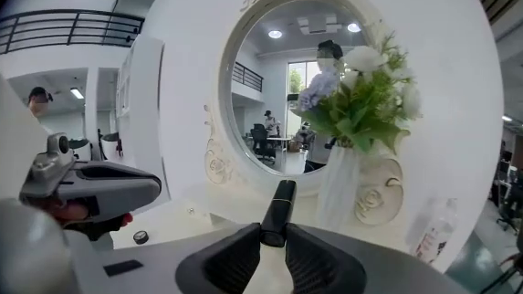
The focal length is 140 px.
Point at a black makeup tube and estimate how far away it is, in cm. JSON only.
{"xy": [278, 206], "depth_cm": 11.8}
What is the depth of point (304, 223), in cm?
34.3
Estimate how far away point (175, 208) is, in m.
0.488
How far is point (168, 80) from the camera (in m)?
0.770
